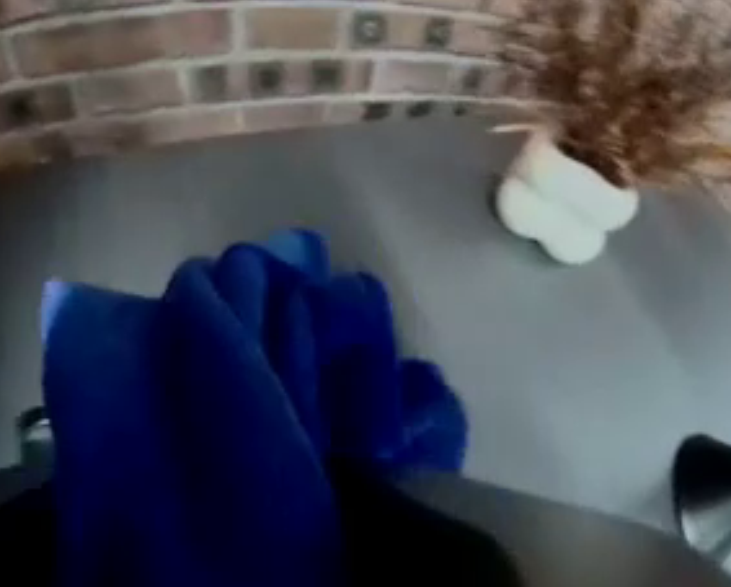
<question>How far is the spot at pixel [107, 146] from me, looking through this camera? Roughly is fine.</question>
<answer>37 cm</answer>
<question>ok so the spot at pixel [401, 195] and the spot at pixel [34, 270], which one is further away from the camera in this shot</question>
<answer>the spot at pixel [401, 195]</answer>
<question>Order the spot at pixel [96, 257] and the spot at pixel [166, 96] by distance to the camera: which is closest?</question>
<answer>the spot at pixel [96, 257]</answer>
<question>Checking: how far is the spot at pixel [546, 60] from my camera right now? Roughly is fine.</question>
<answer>58 cm</answer>
